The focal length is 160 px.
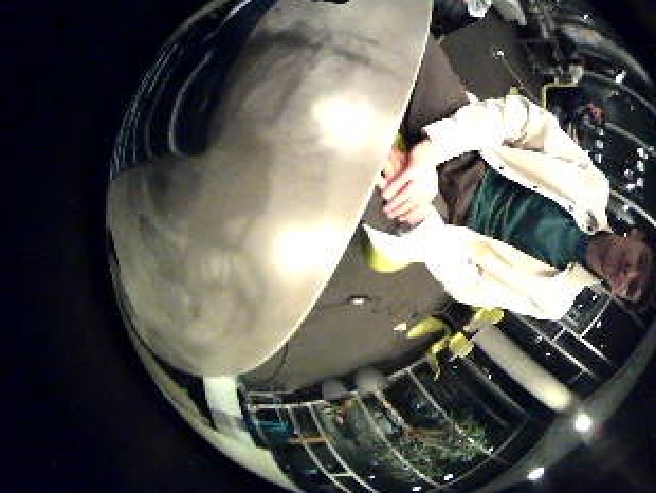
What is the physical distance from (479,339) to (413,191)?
3.77 meters

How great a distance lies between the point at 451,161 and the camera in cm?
26.2

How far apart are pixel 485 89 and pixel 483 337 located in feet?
12.97

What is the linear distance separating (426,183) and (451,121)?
150 mm

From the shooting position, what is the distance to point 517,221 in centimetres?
19.0

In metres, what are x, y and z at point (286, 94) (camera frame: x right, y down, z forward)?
(-0.031, -0.076, 0.064)

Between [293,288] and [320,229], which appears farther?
[293,288]

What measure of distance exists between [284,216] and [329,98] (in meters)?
0.07

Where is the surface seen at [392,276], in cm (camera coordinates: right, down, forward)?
(53.4, 27.1, 130.0)

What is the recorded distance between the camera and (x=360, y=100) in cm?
6.9

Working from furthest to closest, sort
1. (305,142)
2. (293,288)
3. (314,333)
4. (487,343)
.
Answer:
(487,343), (314,333), (293,288), (305,142)

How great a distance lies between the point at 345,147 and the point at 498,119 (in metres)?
0.36

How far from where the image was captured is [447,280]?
1.013ft

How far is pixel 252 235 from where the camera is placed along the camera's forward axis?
10.5 centimetres

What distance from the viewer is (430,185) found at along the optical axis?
0.753 feet

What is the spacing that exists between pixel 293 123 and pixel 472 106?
369mm

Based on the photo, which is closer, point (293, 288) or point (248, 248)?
point (248, 248)

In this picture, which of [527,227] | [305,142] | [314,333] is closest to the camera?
[305,142]

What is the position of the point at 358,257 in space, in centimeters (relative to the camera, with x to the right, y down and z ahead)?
(20.8, 7.6, 111.5)

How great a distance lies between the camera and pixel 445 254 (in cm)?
28.0

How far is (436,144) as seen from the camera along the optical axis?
21.1 cm

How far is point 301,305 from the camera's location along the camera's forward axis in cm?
14.8

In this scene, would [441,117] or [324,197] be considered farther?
[441,117]
